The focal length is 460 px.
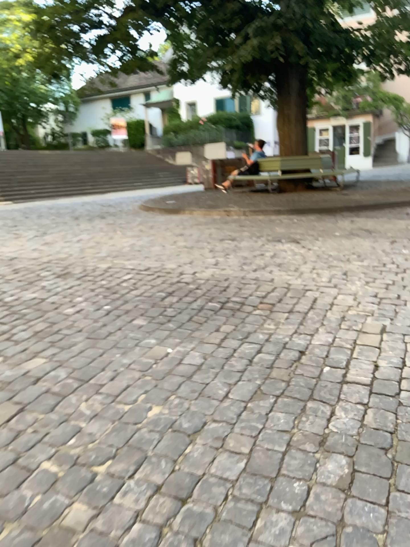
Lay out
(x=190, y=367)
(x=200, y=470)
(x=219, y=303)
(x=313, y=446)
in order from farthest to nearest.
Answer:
(x=219, y=303)
(x=190, y=367)
(x=313, y=446)
(x=200, y=470)

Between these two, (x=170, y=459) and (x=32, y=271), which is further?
(x=32, y=271)

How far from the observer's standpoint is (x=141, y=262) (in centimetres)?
445

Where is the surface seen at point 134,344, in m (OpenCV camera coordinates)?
(-0.43, 0.47, 2.82)

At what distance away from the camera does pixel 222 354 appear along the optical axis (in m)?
2.64

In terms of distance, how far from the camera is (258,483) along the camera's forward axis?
1.66 m

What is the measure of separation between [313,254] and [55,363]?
2.67m

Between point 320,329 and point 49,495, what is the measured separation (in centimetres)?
187

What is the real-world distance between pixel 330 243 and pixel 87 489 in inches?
142

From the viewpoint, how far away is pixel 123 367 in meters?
2.53

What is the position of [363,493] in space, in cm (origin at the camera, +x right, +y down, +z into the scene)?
(55, 79, 160)

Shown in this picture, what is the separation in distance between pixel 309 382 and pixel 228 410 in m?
0.48

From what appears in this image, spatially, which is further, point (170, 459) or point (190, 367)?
point (190, 367)

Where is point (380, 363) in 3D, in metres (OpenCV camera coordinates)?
(0.96, 0.52, 2.49)

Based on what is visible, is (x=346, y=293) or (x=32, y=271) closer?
(x=346, y=293)

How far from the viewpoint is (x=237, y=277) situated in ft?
13.0

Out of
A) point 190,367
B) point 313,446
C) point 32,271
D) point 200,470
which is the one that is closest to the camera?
point 200,470

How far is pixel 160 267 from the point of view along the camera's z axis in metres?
4.31

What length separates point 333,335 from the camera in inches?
111

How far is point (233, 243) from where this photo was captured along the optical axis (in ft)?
16.1

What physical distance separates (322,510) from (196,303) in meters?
2.06

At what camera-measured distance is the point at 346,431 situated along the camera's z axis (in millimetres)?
1938

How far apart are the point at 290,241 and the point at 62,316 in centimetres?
253
